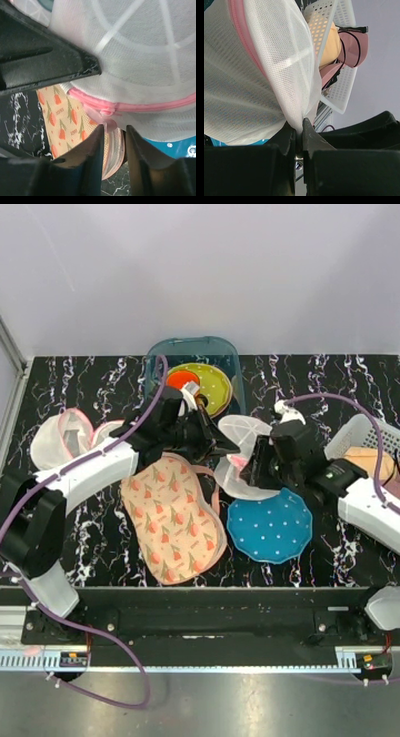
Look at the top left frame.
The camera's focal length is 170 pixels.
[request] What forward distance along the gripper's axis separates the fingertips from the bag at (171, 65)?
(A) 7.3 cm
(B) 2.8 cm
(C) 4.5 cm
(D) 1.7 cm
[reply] D
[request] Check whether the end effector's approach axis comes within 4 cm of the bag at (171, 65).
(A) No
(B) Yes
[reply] A
